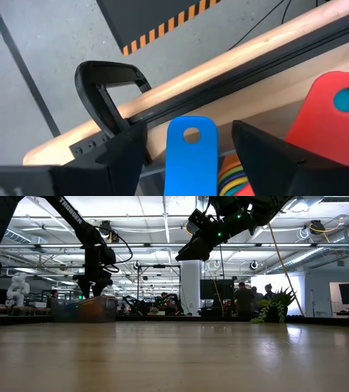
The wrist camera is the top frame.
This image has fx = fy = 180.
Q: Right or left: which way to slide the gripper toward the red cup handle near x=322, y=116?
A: right
